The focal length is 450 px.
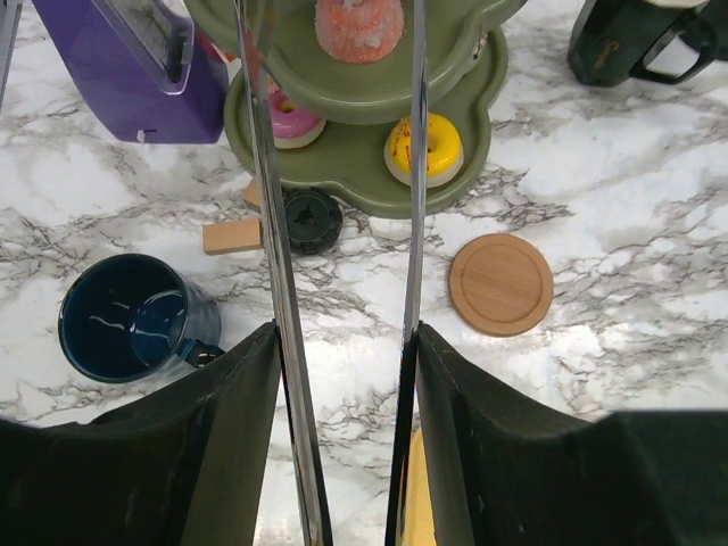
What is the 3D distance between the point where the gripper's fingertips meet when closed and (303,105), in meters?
0.185

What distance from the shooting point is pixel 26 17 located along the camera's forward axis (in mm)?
464

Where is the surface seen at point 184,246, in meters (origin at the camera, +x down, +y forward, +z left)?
(-0.029, 0.401, 0.164)

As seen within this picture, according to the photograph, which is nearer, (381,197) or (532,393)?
(532,393)

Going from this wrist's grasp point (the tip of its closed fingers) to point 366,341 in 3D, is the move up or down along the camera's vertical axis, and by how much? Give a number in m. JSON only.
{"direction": "down", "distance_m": 0.035}

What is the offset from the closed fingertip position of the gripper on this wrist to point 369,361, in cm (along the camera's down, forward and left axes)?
(5.1, 22.5, -0.8)

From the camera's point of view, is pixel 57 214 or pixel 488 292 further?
pixel 57 214

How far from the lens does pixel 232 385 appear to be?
0.093m

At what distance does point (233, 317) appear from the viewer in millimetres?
385

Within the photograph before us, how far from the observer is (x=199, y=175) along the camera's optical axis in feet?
1.369

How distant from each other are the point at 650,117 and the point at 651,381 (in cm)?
25.1

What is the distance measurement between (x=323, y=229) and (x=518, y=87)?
0.803 ft

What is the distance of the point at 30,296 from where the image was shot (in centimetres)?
39.2

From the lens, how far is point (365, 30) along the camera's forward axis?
0.265 metres

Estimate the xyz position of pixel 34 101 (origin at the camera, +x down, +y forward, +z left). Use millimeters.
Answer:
(-176, 439, 331)

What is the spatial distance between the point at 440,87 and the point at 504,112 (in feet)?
0.619

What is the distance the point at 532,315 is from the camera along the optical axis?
1.229 feet

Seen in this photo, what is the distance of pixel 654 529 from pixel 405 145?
1.239 ft

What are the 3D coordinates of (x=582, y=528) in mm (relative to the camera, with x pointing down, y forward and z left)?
(23, 41, -20)

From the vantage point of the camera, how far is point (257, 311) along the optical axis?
0.386 m

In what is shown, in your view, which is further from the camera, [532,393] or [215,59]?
[215,59]

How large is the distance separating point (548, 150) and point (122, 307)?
15.65 inches

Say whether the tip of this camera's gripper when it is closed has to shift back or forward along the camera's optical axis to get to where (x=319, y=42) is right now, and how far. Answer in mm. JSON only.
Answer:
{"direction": "forward", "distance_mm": 138}

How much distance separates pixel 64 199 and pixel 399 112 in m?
0.337

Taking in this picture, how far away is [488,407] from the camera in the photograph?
0.080 m
